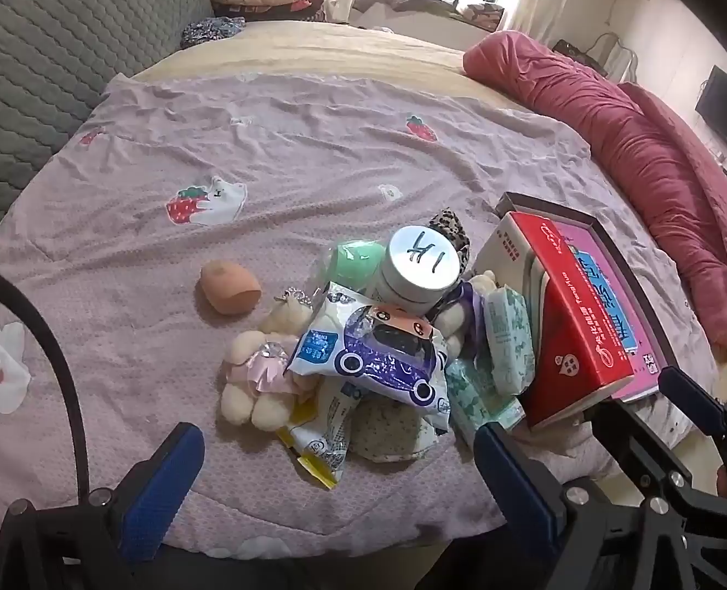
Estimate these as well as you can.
Prompt: what is distance between the spot at (411,295) and the spot at (425,446)
In cm, please.
Response: About 10.0 cm.

Prompt: What's the depth of the spot at (477,583) in this frame? In cm, please.
Response: About 21.8 cm.

Prompt: What depth does the camera see the spot at (110,283) at? In cm, please.
Response: About 24.1 cm.

Prompt: Estimate the distance from the camera to the spot at (349,179). In cm, please.
Response: About 39.9 cm.

Prompt: What is the true 3D distance from the spot at (349,179) to the spot at (416,496)? In cm, please.
Response: About 34.9 cm.

Prompt: More than 50 cm between the camera and the spot at (416,496)? (yes/no)
Response: No.

Prompt: Depth of the spot at (425,446) from the viewer? In cm, please.
Response: About 20.4 cm.

Prompt: Compute the depth difference, the spot at (275,58) minus the spot at (411,295). In cm, please.
Response: About 52.2 cm.

